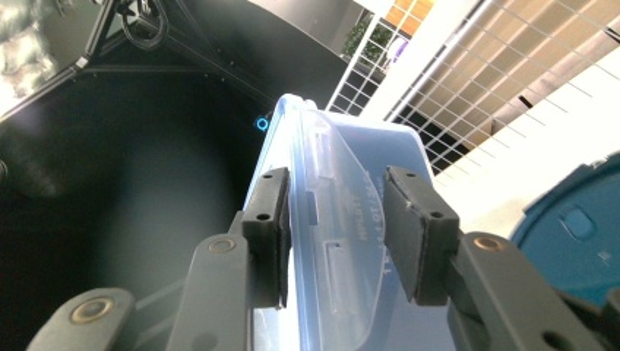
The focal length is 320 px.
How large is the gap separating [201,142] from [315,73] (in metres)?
0.644

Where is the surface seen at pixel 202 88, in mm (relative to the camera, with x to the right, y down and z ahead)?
(-553, -447, 1641)

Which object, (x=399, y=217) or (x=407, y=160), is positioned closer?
(x=399, y=217)

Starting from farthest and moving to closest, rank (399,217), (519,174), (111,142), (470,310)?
1. (111,142)
2. (519,174)
3. (399,217)
4. (470,310)

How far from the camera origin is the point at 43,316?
1069 mm

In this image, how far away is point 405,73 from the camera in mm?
223

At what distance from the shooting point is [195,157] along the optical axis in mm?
1521

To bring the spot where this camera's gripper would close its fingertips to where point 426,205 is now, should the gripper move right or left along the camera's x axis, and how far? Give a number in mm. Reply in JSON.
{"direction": "right", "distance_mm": 21}

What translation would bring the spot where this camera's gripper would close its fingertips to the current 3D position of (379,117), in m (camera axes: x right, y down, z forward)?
(0.048, -0.053, 0.147)

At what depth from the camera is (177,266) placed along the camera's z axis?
1.293 metres

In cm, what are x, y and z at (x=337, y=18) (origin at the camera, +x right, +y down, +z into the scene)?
(36.3, -206.7, 417.9)

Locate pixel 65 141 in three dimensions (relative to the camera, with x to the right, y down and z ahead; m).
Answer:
(-1.033, -0.142, 1.331)

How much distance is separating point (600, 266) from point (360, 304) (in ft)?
0.495

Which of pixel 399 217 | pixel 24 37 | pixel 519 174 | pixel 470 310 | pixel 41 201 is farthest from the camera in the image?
pixel 24 37

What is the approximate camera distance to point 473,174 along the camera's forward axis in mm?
455

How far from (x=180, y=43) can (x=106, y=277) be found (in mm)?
1112

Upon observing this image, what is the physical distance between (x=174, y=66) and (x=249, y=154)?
1.884ft

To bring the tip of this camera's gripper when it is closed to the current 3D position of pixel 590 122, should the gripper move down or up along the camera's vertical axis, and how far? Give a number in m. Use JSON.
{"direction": "up", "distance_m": 0.057}

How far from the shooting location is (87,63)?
140.6 centimetres

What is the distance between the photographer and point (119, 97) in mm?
1477

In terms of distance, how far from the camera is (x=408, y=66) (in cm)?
21.9

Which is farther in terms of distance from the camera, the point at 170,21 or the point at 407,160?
the point at 170,21

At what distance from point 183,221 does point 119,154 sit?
41.7cm

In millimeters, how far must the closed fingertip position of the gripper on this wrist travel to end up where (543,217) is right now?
184

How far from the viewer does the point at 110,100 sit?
57.40 inches

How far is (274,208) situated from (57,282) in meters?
1.429

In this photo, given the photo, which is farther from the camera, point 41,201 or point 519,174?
point 41,201
